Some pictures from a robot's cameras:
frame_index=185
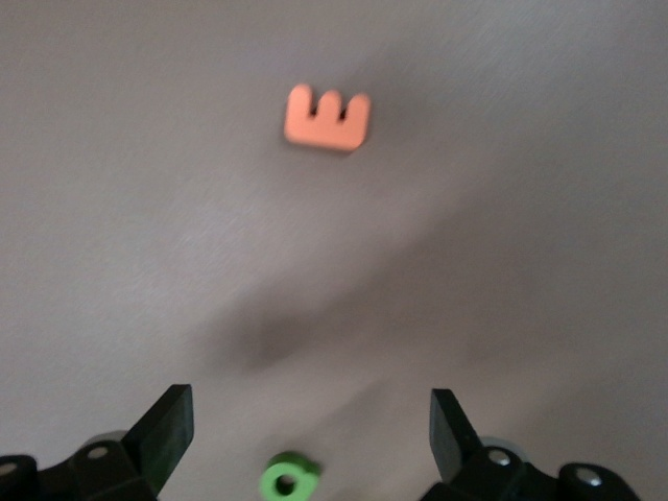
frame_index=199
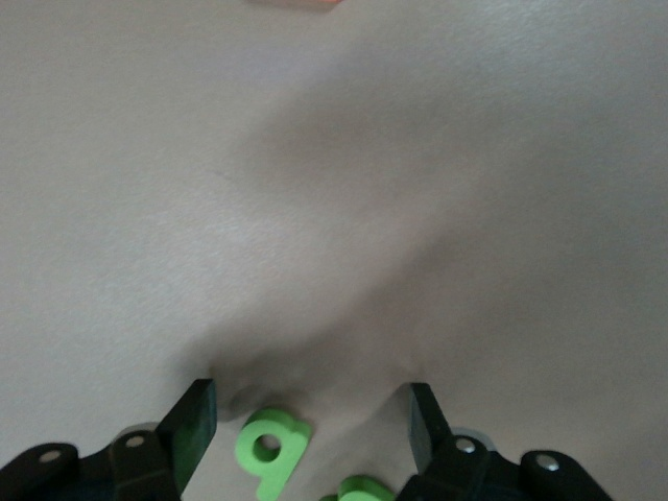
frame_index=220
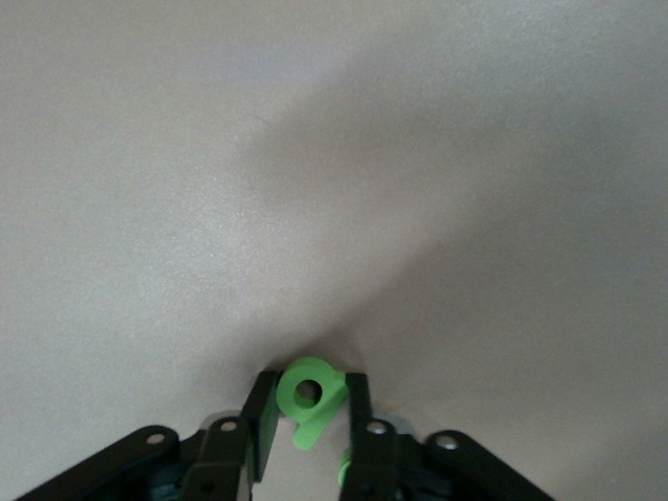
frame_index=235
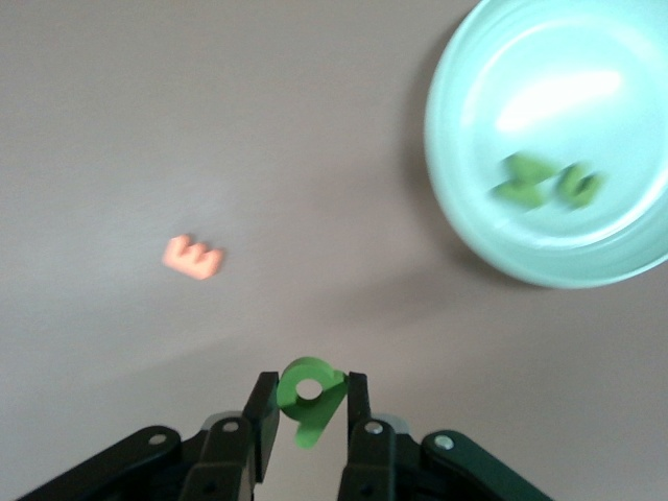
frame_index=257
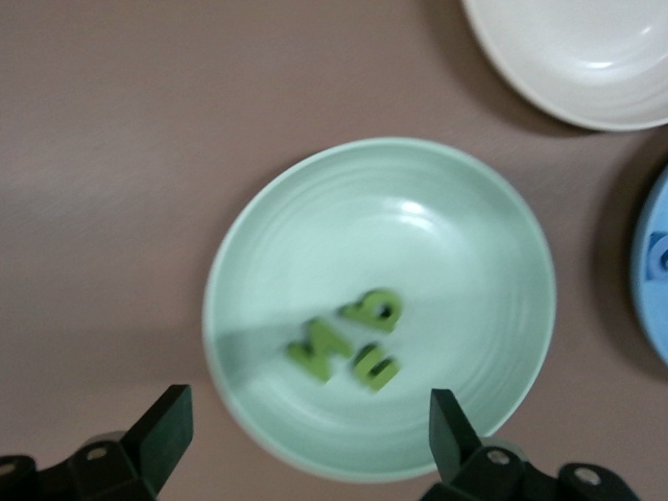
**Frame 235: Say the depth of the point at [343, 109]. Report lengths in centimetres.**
The point at [343, 109] sits about 26.5 cm away.

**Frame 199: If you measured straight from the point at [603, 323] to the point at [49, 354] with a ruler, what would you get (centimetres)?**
Best guess: 20.6 cm.

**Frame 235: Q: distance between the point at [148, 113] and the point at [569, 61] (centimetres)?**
Around 27.5 cm.

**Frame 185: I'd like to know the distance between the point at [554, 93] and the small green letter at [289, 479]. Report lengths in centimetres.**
It comes to 21.5 cm.

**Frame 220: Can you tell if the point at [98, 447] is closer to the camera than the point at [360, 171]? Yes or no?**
no

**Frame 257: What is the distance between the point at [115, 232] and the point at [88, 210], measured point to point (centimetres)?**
roughly 1.8 cm

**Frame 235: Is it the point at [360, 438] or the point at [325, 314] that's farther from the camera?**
That's the point at [325, 314].

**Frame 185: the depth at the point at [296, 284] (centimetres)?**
It's about 18.3 cm away.

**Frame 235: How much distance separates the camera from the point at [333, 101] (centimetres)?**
26.4 cm, roughly.

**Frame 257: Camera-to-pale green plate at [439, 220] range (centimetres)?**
24.1 cm or so.

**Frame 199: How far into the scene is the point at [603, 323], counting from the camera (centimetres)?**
Roughly 14.4 cm.

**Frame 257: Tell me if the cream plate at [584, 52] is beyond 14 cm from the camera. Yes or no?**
yes

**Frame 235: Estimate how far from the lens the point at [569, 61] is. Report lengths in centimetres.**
25.8 cm.

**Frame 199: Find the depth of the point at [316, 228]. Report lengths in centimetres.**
It's 14.2 cm away.

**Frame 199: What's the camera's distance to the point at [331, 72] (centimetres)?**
Close to 13.3 cm.

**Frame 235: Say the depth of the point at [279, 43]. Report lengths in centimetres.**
25.8 cm or so.

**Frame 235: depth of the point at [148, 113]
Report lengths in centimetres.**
Estimated at 26.3 cm.

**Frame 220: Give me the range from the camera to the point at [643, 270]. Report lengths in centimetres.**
About 14.6 cm from the camera.

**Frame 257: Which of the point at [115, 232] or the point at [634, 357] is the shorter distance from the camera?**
The nearer one is the point at [115, 232].

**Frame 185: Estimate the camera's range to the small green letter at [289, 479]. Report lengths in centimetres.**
It's roughly 19.9 cm from the lens.

